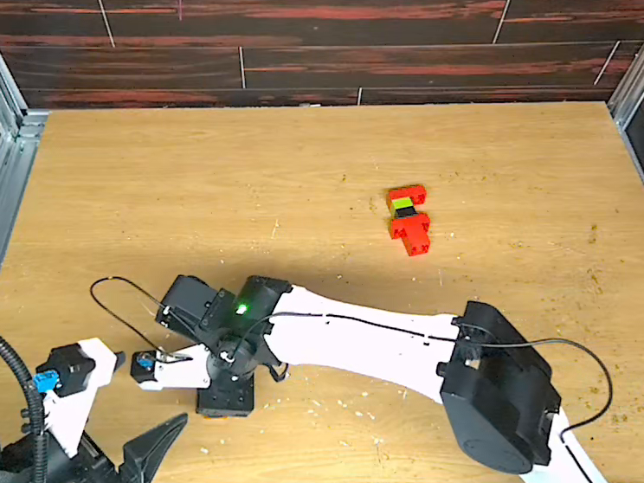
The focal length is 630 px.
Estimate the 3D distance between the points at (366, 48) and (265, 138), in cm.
24.9
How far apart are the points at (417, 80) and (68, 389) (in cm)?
89.5
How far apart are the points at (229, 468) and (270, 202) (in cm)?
44.2
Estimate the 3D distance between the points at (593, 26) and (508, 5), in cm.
16.6
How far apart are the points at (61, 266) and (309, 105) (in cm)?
55.1
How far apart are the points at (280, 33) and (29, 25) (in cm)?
43.3
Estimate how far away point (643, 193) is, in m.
1.134
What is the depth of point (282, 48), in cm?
113.0
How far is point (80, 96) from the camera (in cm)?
123.0
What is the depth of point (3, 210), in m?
1.116
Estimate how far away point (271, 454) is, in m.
0.838
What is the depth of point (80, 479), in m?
0.546
